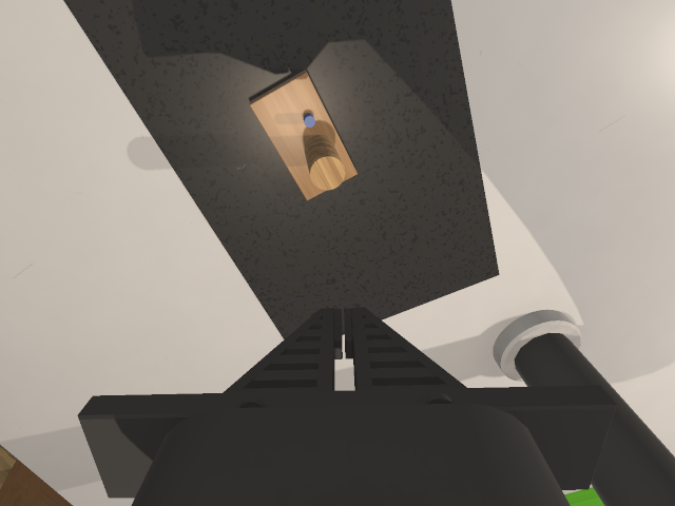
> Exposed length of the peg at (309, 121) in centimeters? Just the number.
1
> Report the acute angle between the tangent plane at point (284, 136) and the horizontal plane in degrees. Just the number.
0
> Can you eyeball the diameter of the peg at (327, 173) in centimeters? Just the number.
2
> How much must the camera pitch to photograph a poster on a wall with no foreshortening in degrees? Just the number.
57
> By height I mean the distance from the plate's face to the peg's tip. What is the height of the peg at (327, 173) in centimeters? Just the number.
5
